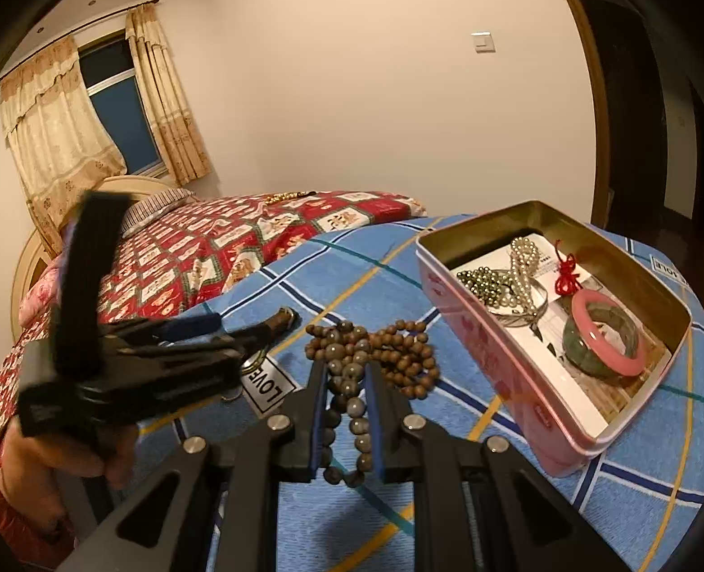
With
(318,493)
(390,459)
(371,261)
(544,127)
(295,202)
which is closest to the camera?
(390,459)

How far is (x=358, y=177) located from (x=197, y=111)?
4.797 feet

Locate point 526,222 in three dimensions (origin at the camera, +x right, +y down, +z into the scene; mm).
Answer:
(177, -66, 233)

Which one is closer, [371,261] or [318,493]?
[318,493]

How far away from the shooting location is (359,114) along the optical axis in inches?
49.55

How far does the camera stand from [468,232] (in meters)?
0.225

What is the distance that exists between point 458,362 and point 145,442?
0.237 m

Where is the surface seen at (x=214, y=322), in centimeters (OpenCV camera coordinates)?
(-11.0, 2.9, 20.0)

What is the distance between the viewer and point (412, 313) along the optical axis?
0.214m

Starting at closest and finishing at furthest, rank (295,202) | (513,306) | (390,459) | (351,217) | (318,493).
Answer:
(390,459) → (318,493) → (513,306) → (351,217) → (295,202)

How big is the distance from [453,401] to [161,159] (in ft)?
7.495

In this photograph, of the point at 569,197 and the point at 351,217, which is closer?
the point at 351,217

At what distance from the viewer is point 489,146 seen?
0.969m

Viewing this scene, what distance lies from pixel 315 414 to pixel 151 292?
0.438 meters

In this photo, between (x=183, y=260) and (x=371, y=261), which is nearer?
(x=371, y=261)

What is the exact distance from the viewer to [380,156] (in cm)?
135.1

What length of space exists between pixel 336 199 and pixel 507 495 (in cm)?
54.1

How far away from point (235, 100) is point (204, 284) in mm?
2131

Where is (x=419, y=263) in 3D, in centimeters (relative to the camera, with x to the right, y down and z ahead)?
(5.4, -1.8, 21.6)

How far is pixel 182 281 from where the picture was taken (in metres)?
0.348

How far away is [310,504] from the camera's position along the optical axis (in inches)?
4.27

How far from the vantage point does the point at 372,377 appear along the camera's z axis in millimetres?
90

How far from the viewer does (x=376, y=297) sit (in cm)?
23.6
